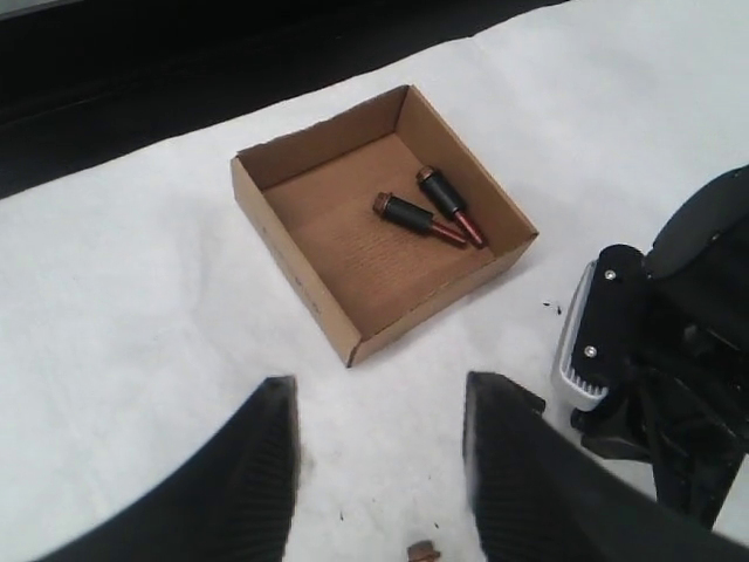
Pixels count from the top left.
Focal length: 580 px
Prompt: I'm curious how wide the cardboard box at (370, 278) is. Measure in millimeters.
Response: Around 155 mm across.

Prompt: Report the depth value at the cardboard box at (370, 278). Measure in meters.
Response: That's 0.405 m.

